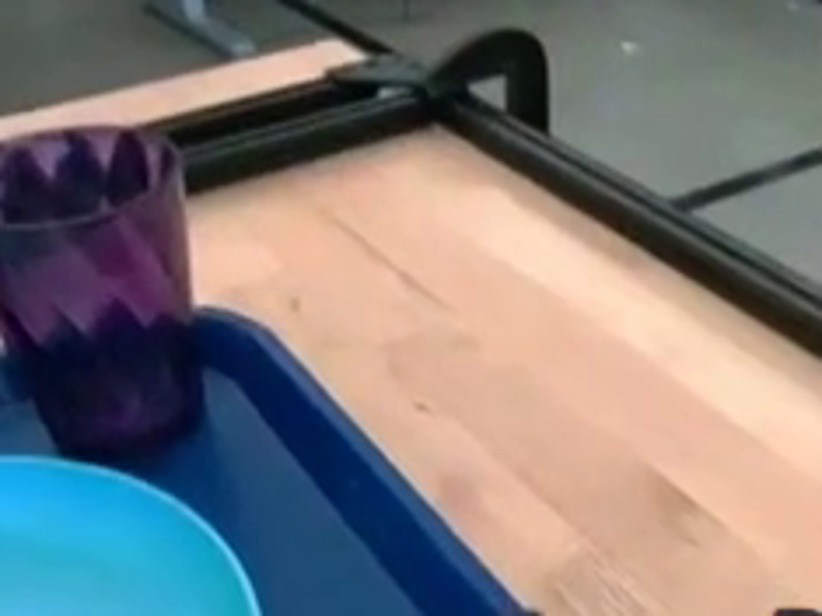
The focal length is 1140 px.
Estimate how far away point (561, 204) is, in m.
0.63
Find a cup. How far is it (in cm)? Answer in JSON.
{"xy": [85, 334], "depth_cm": 41.6}
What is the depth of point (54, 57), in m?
3.07
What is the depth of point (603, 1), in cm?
344.2
